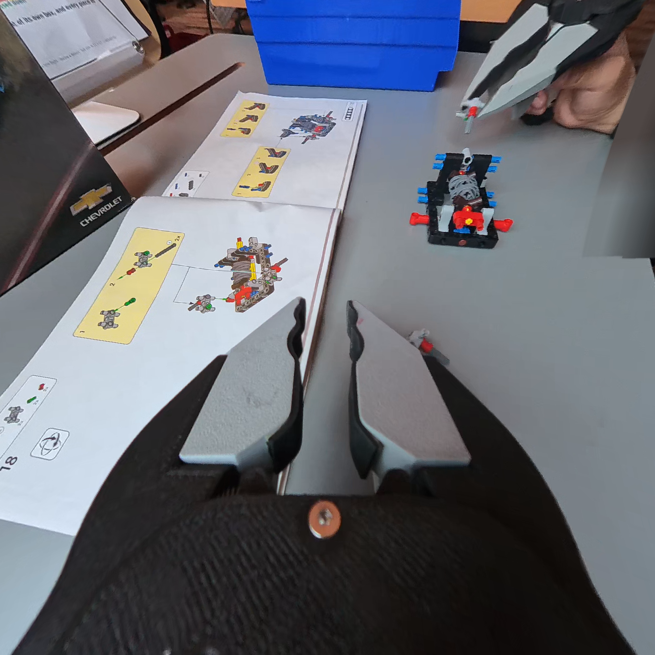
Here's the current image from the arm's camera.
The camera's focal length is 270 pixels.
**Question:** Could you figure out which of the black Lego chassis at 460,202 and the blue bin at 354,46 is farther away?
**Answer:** blue bin

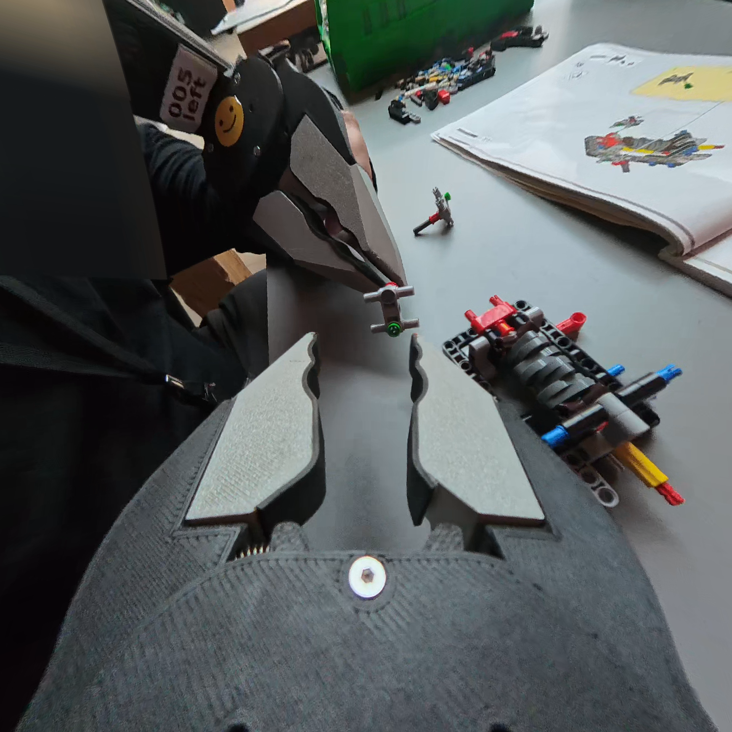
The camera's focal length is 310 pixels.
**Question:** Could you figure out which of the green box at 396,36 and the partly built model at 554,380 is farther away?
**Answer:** green box

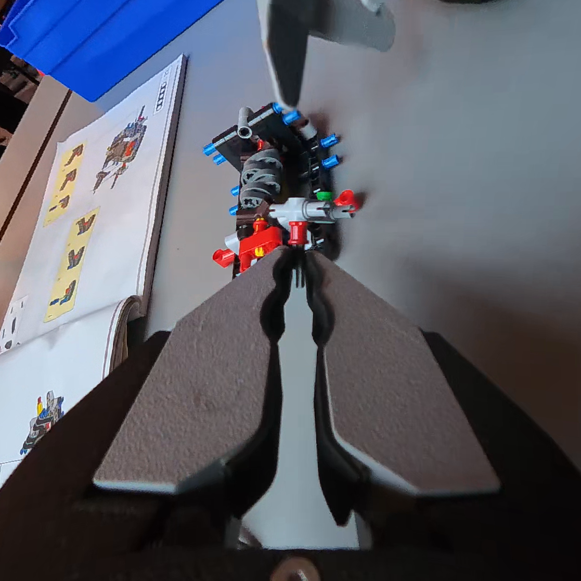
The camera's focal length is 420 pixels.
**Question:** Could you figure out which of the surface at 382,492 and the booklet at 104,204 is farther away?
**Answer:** booklet at 104,204

